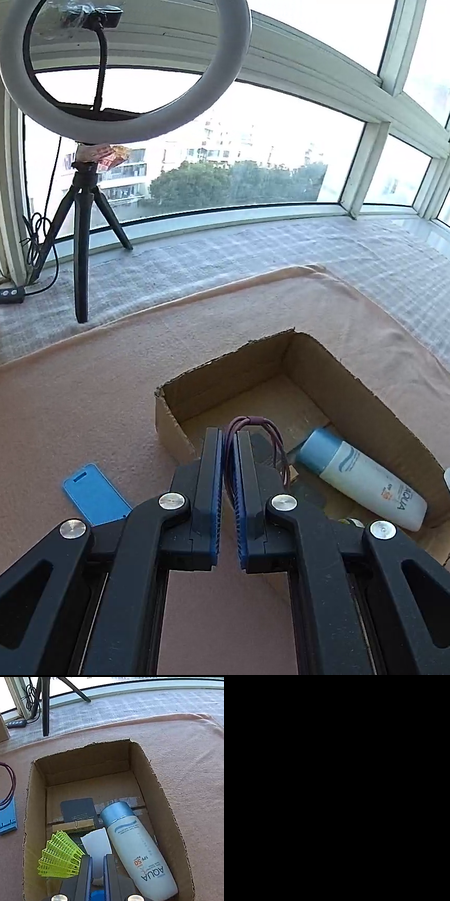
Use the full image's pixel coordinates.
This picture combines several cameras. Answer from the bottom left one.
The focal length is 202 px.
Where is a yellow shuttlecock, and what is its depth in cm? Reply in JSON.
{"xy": [60, 859], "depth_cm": 21.8}
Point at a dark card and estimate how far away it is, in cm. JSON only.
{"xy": [77, 808], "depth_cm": 30.8}
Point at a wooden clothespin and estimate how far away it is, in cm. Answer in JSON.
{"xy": [73, 825], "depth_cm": 27.9}
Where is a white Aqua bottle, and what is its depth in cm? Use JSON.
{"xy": [137, 846], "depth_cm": 23.2}
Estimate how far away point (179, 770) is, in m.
0.336
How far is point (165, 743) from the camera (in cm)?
38.2
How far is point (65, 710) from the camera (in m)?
0.532
